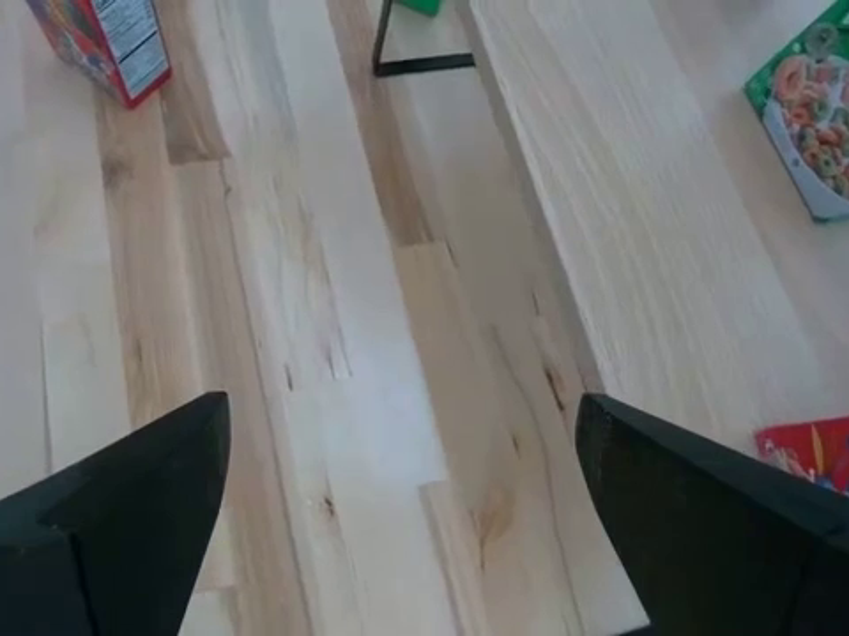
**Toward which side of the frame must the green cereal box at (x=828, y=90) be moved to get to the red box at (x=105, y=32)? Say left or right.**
left

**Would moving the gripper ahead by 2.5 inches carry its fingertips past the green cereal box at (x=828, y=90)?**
no

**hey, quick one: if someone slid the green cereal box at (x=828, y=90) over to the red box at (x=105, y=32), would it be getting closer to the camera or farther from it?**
farther

